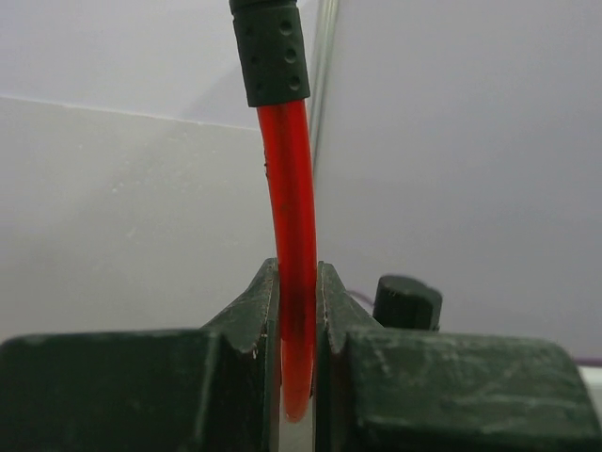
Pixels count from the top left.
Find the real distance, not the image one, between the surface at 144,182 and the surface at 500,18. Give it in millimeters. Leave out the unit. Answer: 670
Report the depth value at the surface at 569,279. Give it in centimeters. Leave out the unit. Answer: 59.0
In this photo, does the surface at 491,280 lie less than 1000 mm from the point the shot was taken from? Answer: yes
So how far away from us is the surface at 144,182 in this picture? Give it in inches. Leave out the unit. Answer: 24.8
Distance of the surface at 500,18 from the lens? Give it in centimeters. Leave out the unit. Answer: 62.2
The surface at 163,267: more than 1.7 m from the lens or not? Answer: no
